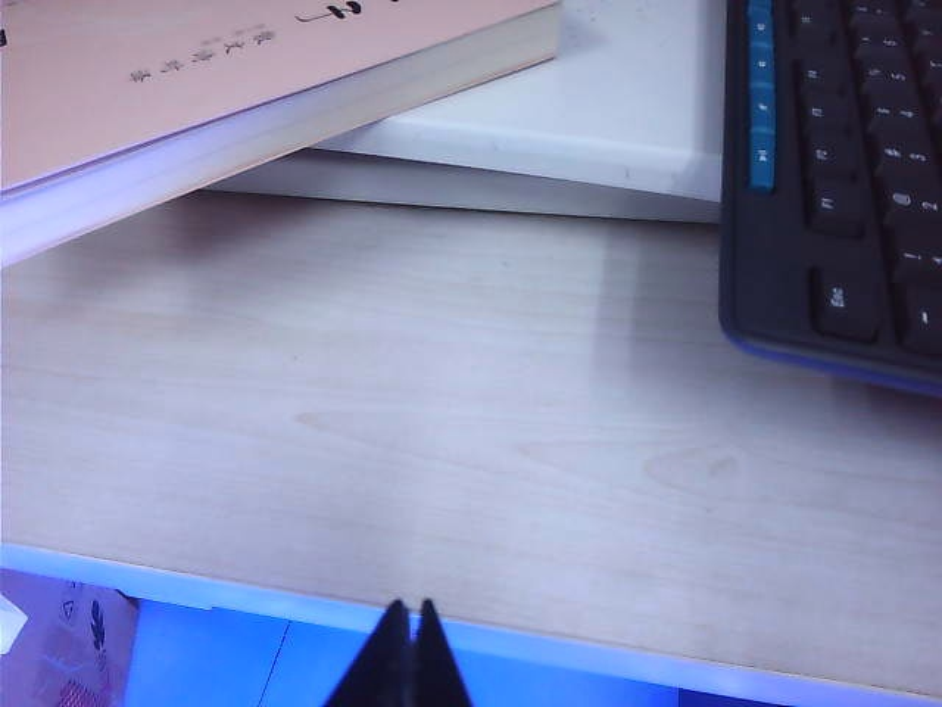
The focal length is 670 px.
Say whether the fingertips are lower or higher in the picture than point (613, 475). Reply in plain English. In the picture, the fingertips appear lower than point (613, 475).
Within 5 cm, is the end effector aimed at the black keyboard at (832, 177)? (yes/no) no
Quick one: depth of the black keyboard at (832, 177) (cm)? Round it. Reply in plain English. The estimated depth of the black keyboard at (832, 177) from the camera is 18 cm.
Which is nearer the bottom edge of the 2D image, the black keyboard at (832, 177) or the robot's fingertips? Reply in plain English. The robot's fingertips are closer to the bottom edge than the black keyboard at (832, 177).
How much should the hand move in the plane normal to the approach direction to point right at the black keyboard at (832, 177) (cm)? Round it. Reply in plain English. To center the black keyboard at (832, 177) on the tool axis, the gripper moves 10 cm to the right and 3 cm up.
